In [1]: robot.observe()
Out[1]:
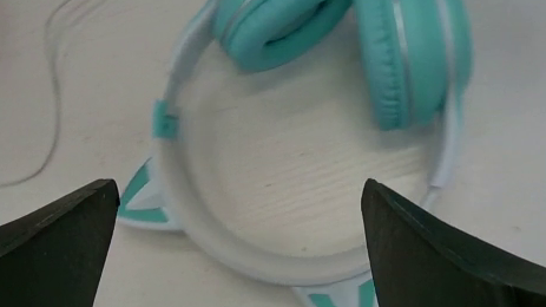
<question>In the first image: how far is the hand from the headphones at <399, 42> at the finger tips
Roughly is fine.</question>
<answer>The fingertips are 12 cm from the headphones at <399, 42>.</answer>
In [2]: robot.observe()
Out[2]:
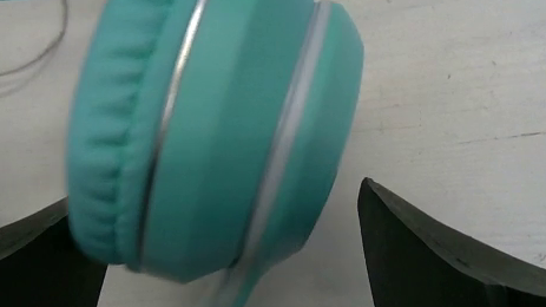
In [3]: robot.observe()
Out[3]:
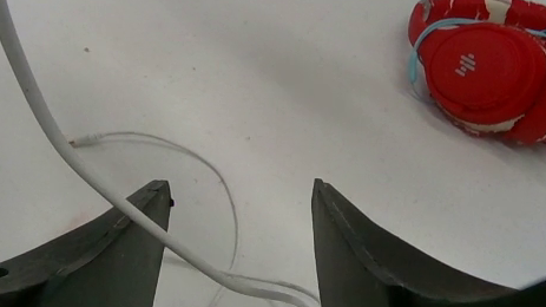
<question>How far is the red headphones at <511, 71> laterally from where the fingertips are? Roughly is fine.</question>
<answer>Just about 18 cm right.</answer>
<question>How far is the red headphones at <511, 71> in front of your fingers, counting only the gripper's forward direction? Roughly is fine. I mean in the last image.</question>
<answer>About 16 cm along the axis.</answer>
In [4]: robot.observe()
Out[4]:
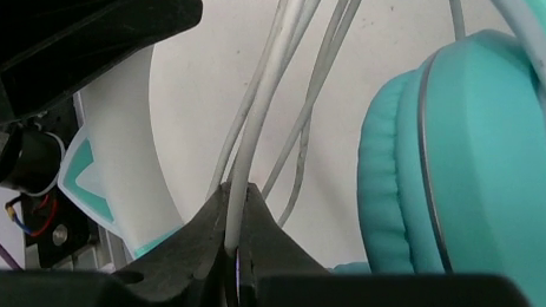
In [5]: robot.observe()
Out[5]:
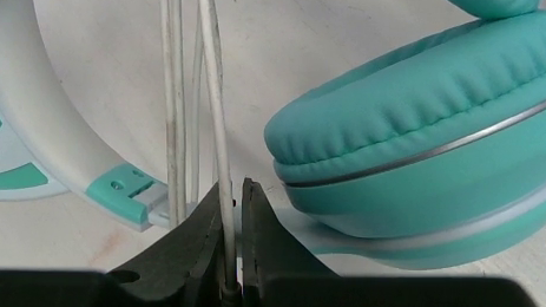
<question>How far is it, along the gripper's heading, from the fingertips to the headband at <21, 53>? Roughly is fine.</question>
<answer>4 cm from the fingertips.</answer>
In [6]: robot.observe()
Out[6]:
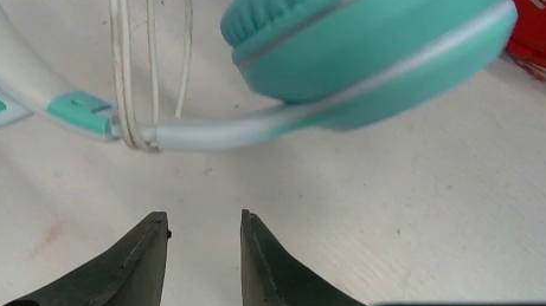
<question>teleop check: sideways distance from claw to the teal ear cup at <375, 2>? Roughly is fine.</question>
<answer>It's 4 cm right.</answer>
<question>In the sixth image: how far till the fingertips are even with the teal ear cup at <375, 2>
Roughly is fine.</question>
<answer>It's 2 cm.</answer>
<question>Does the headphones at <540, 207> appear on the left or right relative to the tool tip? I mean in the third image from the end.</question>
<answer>From what I can see, right.</answer>
